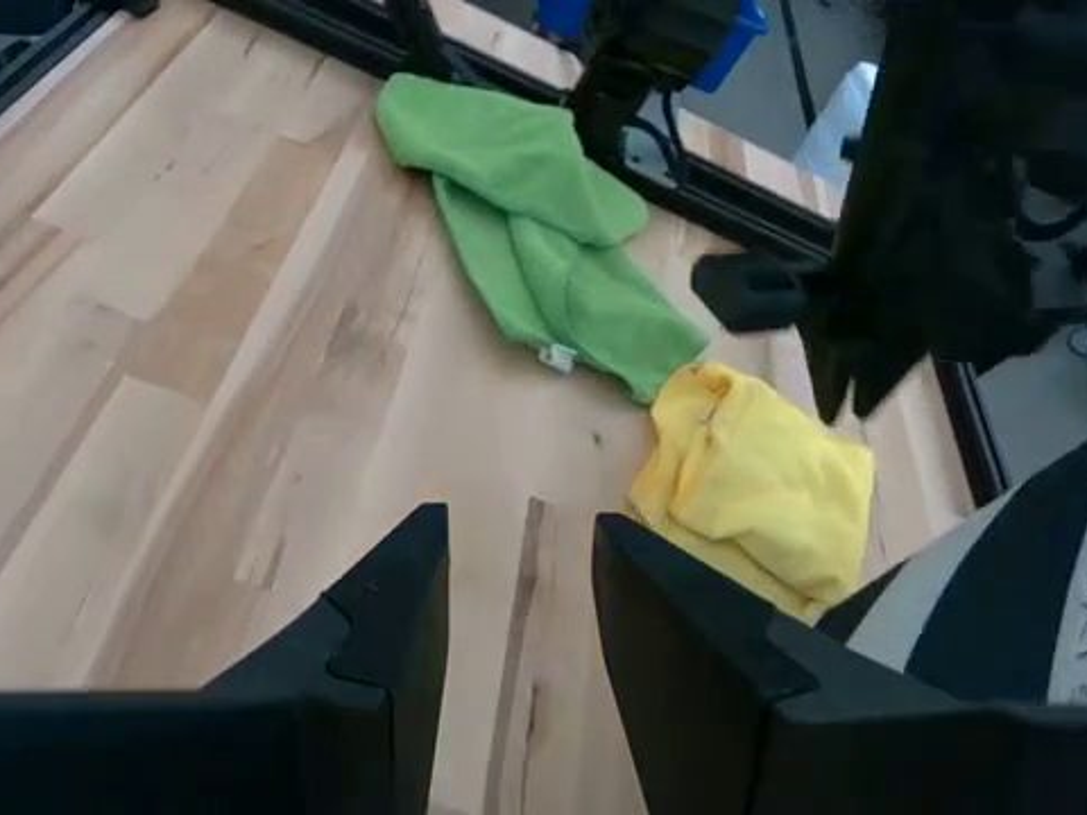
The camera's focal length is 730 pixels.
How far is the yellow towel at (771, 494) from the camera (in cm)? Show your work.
True span ≈ 14.8 cm
Edge pixels: (656, 423), (864, 552)
Span in pixels = √((864 - 656)² + (552 - 423)²) = 245 px
Depth = focal length × true span / span in pixels = 730 × 14.8 / 245 = 44.1 cm
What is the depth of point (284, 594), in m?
0.333
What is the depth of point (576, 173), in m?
0.517
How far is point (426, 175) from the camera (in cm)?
53.3
